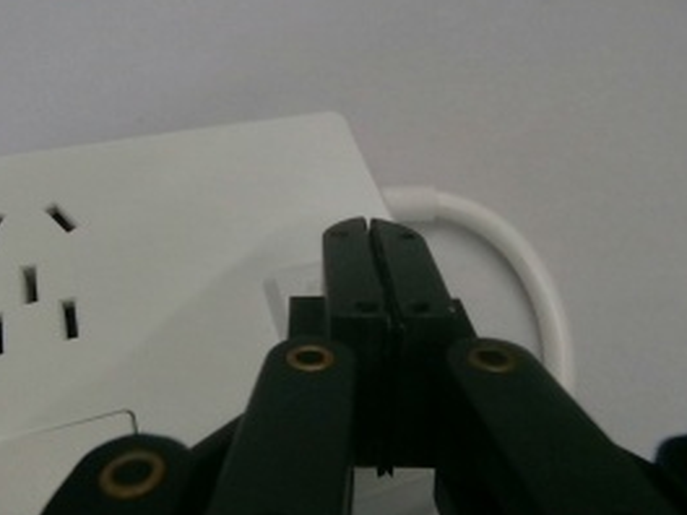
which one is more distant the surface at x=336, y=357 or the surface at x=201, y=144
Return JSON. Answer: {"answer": "surface at x=201, y=144"}
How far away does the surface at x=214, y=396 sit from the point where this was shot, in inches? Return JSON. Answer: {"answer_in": 4.0}
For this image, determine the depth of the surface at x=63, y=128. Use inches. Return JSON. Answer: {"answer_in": 6.1}
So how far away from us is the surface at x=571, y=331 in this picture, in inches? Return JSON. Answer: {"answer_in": 6.0}
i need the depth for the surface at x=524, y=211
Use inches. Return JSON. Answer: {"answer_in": 6.7}
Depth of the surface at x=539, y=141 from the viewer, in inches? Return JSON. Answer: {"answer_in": 7.3}
